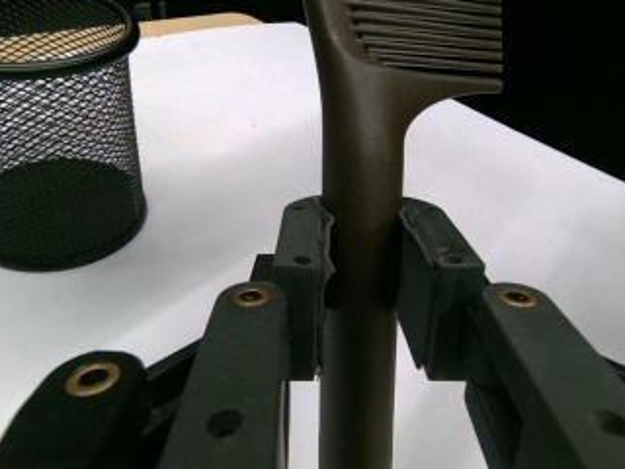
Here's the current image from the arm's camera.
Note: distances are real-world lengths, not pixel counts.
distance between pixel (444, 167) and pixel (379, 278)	27.1 cm.
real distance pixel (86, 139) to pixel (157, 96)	17.7 cm.
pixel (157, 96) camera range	33.0 cm.
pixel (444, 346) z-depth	7.2 cm.
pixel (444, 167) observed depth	33.6 cm.
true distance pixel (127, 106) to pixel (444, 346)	17.0 cm.
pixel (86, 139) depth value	17.0 cm.
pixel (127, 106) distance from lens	18.6 cm.
